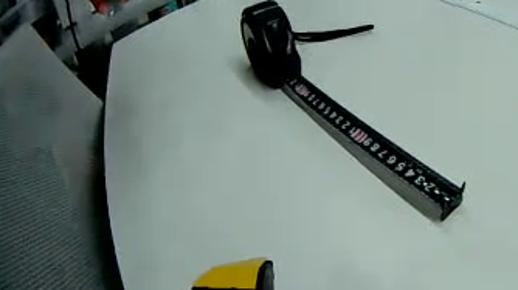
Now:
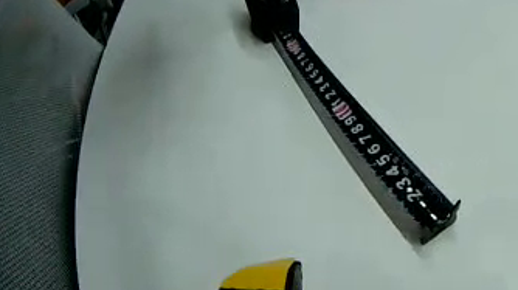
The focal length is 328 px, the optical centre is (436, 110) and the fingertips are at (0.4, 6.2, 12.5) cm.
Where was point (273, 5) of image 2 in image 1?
[279, 56]
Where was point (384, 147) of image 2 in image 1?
[399, 157]
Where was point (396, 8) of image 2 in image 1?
[378, 51]
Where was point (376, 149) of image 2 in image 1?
[393, 160]
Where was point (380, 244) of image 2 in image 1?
[403, 245]
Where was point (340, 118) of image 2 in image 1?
[359, 141]
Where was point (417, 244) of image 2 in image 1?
[438, 233]
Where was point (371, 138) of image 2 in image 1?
[387, 152]
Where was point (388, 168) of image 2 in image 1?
[406, 171]
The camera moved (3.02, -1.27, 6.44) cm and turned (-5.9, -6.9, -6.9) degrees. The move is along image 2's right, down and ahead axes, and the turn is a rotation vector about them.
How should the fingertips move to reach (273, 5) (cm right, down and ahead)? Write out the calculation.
In image 1: (279, 56)
Lens distortion: too large to triangulate
Depth: about 25.7 cm
Right of the camera: about -14.5 cm
Down from the camera: about -9.4 cm
Offset = (right, down, depth) - fingertips = (-14.5, -9.4, 25.7) - (0.4, 6.2, 12.5) = (-14.9, -15.6, 13.2) cm
Between the fingers? no
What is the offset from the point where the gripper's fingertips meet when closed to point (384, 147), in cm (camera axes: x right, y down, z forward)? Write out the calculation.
In image 1: (399, 157)
Lens distortion: small
Without the rotation = (399, 157) rotated by (5.9, 6.9, 6.9) degrees = (435, 120)
Disparity in x = 435 - 384 = 51 px
Pixels from centre = 435 - 436 = -1 px
Depth = (focal length * move right - pixels from centre * move ahead) / disparity = (328 * 3.02 - (-1) * 6.44) / 51 = (990.56 - (-6.44)) / 51 = 997 / 51 = 19.5 cm
Right of the camera = (x - centre x) * depth / focal length = (384 - 436) * 19.5 / 328 = -3.1 cm
Down from the camera = (y - centre y) * depth / focal length = (147 - 110) * 19.5 / 328 = 2.2 cm
Offset = (right, down, depth) - fingertips = (-3.1, 2.2, 19.5) - (0.4, 6.2, 12.5) = (-3.5, -4.0, 7.0) cm
Between the fingers? no
